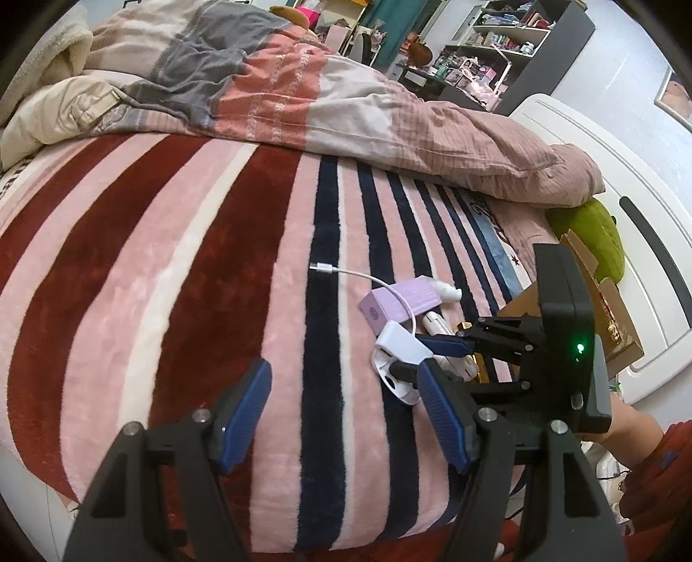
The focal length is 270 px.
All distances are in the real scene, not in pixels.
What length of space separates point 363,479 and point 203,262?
0.710 feet

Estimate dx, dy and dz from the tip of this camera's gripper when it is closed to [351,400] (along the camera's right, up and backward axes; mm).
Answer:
(6, -48, -63)

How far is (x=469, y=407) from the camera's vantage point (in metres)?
0.08

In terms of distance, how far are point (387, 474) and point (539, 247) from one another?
197mm

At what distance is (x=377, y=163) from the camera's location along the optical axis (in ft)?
1.52

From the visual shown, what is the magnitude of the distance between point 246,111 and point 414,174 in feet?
1.20

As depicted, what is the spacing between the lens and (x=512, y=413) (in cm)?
12.8

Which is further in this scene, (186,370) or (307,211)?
(307,211)

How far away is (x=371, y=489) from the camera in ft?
0.51

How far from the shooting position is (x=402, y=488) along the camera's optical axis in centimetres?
16.4

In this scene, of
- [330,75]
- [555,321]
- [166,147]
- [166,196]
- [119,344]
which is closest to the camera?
[555,321]

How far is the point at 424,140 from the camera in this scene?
0.43m

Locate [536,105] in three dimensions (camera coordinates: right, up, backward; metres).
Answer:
(1.025, 1.004, -0.861)

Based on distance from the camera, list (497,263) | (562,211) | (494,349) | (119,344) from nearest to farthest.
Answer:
(119,344) → (494,349) → (497,263) → (562,211)

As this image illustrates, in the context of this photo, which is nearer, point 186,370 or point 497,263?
point 186,370

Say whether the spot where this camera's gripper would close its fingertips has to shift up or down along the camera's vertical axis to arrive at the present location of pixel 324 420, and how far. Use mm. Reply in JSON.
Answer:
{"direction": "down", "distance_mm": 57}

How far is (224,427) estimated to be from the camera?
0.07m

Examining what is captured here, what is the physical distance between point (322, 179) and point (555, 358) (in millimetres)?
362

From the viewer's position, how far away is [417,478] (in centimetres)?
17.3

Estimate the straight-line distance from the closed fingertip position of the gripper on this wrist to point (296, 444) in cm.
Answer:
7.9

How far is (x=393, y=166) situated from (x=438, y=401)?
0.46 m

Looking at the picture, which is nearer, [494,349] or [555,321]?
[555,321]

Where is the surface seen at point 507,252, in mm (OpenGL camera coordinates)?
(375, 93, -524)

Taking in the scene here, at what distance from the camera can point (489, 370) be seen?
0.28 m

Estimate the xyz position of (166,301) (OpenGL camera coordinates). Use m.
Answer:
(-0.137, -0.006, -0.170)

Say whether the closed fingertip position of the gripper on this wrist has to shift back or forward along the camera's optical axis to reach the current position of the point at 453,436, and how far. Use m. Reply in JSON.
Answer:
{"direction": "back", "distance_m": 0.058}

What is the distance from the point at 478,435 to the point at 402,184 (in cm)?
49.6
